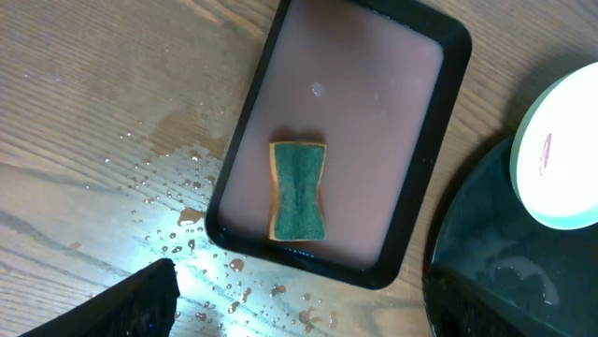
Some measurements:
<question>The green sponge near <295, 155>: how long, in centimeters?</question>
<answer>9.0 centimeters</answer>
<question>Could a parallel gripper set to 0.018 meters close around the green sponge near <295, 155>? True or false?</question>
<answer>false</answer>
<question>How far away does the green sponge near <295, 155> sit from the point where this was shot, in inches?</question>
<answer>11.0 inches</answer>
